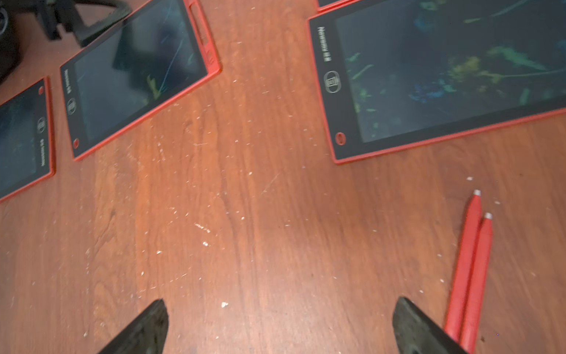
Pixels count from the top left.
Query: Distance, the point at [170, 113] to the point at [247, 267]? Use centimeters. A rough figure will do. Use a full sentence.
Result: The direct distance between the point at [170, 113] and the point at [247, 267] works out to 18 cm.
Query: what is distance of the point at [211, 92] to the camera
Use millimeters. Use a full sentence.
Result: Looking through the camera, the point at [211, 92] is about 269 mm away.
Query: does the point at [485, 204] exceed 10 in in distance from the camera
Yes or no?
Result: No.
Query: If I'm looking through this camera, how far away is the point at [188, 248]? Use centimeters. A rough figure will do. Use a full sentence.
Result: The estimated depth of the point at [188, 248] from the camera is 25 cm.
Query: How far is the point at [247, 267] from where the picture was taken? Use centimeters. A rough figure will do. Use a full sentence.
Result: The z-distance from the camera to the point at [247, 267] is 23 cm.
